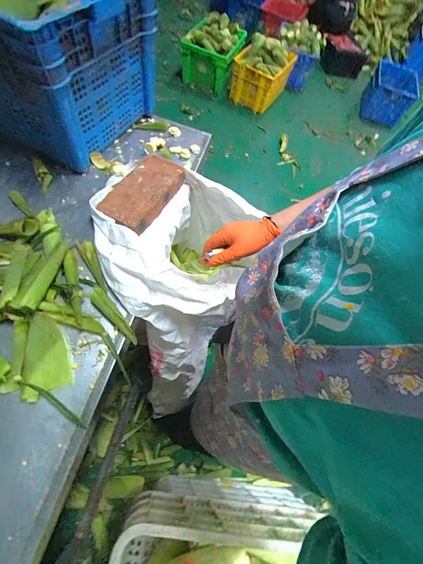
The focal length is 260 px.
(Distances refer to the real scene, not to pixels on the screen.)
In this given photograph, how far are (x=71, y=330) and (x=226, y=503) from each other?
743 millimetres

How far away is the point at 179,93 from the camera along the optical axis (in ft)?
7.252

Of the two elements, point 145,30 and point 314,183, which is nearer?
point 145,30

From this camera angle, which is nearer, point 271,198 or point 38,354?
point 38,354

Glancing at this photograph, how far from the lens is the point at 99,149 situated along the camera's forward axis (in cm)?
71.7

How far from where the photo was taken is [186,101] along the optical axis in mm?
2204

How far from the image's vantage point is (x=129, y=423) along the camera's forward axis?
1.066 meters

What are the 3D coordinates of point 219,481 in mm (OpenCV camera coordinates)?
(33, 807, 1046)

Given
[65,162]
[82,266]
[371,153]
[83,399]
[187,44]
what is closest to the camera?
[83,399]

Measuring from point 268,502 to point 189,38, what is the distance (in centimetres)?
294.4

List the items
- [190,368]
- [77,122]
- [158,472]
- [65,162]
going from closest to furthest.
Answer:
[77,122]
[65,162]
[190,368]
[158,472]

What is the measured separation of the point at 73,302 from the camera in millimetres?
487

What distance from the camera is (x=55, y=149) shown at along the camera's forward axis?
0.652m

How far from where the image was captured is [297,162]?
7.059 feet

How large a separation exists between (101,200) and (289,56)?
8.057 feet

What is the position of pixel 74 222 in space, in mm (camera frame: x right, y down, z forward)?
(-320, -140, 608)

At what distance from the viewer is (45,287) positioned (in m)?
0.483

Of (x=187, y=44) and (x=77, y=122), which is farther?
(x=187, y=44)

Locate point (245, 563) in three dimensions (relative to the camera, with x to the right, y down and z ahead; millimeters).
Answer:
(89, 740, 681)

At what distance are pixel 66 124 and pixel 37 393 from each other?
58.4 centimetres

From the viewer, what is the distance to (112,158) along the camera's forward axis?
0.717 meters

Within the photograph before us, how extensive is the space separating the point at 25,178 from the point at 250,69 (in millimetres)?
2257

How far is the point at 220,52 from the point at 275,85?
0.533 metres
